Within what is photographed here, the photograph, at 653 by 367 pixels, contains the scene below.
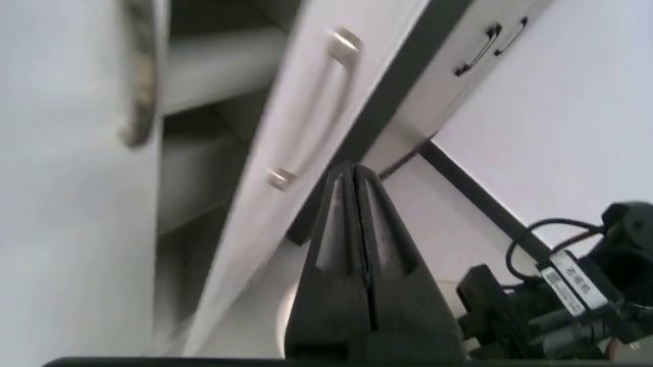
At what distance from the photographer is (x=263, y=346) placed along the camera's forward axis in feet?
2.332
